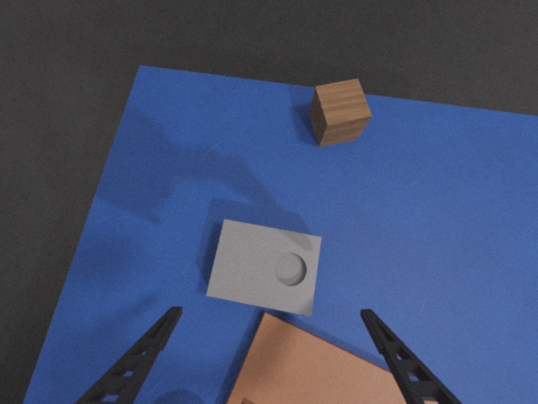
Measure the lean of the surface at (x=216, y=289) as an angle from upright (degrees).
90
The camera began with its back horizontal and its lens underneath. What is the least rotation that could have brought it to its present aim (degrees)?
16
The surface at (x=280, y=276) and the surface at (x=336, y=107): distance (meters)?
0.141
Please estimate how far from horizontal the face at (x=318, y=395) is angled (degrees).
0
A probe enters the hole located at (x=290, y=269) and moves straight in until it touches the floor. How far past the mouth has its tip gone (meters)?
0.005
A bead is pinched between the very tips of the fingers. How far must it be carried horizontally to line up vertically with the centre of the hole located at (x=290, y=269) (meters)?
0.028
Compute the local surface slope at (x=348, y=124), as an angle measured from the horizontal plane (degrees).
89
